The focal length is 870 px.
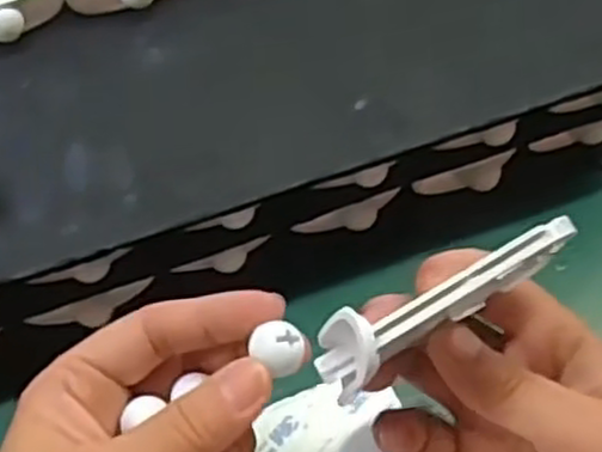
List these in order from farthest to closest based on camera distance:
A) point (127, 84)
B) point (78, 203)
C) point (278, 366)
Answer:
point (127, 84)
point (78, 203)
point (278, 366)

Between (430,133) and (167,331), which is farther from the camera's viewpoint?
(430,133)

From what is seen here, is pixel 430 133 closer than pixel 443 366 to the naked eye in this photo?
No

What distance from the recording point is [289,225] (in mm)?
375

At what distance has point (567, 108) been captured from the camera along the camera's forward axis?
1.321 feet

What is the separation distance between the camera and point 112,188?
1.094 ft

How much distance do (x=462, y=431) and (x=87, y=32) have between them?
23.0 cm

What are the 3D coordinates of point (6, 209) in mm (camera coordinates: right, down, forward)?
(-112, -6, 326)

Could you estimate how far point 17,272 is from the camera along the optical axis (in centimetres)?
31.0

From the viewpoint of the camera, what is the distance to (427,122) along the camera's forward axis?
355 millimetres

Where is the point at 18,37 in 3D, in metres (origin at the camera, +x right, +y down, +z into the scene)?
(-0.124, -0.083, 0.377)

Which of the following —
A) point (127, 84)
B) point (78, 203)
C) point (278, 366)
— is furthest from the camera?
point (127, 84)

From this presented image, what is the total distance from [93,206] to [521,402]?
16.8 cm

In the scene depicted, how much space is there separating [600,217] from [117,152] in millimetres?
221

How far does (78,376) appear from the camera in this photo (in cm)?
26.7

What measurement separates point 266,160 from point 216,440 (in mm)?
132

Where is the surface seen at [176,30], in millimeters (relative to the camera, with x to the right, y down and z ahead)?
(-56, -87, 388)

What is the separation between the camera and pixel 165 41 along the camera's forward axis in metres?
0.383

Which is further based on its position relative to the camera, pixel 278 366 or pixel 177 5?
pixel 177 5

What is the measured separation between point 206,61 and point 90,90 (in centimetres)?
5.1

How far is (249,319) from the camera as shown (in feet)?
0.874

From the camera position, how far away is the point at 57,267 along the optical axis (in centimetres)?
31.5

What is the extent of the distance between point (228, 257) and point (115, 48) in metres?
0.105
